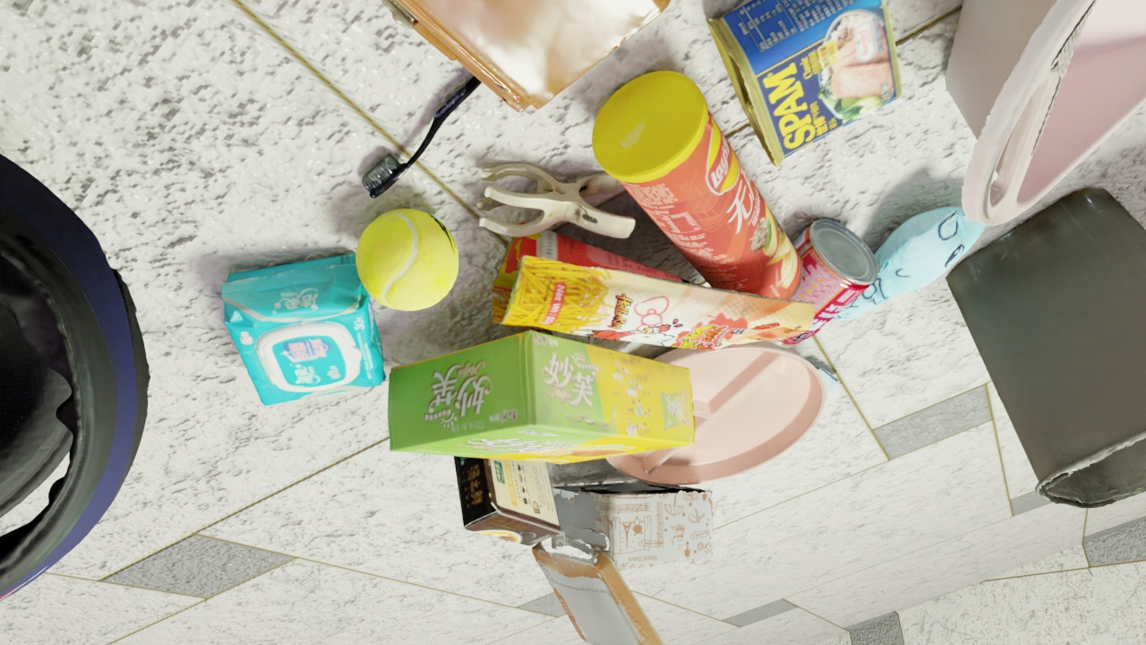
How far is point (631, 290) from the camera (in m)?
0.551
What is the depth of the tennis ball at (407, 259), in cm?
53.0
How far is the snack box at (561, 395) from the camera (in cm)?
66.9
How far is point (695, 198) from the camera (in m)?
0.519
